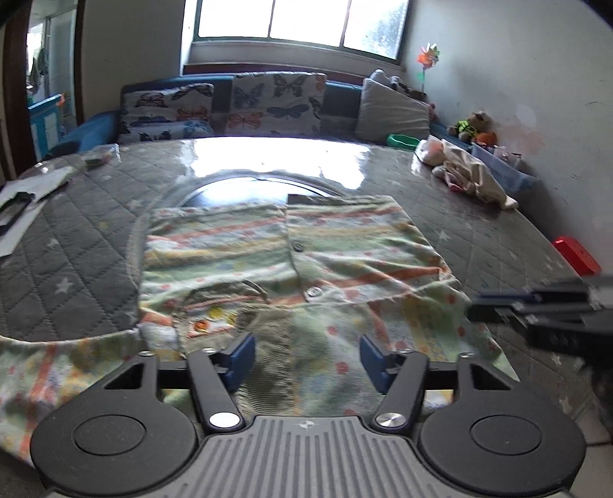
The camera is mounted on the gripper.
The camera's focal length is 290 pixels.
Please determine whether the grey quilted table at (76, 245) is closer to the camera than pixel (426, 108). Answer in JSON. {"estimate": true}
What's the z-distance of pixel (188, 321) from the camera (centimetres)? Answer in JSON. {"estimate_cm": 20.9}
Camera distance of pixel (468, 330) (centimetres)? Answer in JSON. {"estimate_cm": 23.0}
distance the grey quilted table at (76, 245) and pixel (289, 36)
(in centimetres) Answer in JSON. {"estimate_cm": 275.7}
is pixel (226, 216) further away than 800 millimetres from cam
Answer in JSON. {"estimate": false}
